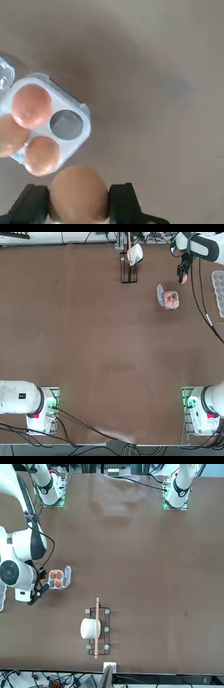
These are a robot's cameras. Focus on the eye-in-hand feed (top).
Determine whether the spot at x=157, y=155 or the spot at x=123, y=207 is closer to the camera. Answer in JSON.
Answer:
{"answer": "spot at x=123, y=207"}
does the spot at x=166, y=109 exceed 0.5 m in distance from the camera
Answer in JSON.
Answer:
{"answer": false}
How far is the spot at x=103, y=27 from me, looking through this camera (metres)? Answer in JSON.
Answer:
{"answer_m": 0.261}
How far back from the lens is the spot at x=117, y=188 (metres)? Answer in JSON.
Answer:
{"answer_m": 0.128}
Is the spot at x=143, y=105 nearer than 0.1 m to the camera or not? Answer in JSON.
Answer:
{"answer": false}
The spot at x=216, y=68 is how far from the camera (metres)? Answer in JSON.
Answer:
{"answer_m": 0.286}
